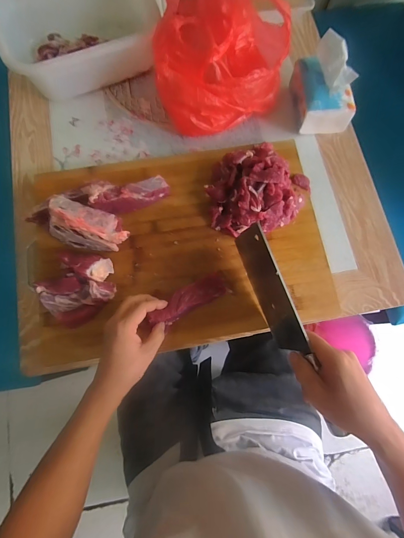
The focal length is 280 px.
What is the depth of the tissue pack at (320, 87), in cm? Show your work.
Opposite edges: (324, 33), (344, 131)
Actual size: about 19.1 cm
Apparent size = sqrt((344 - 324)^2 + (131 - 33)^2) = 100 px
Depth = focal length * actual size / apparent size = 280 * 19.1 / 100 = 53.5 cm
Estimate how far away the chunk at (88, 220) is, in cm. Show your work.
Opposite edges: (47, 205), (128, 236)
Actual size: about 14.1 cm
Apparent size = sqrt((128 - 47)^2 + (236 - 205)^2) = 87 px
Depth = focal length * actual size / apparent size = 280 * 14.1 / 87 = 45.4 cm
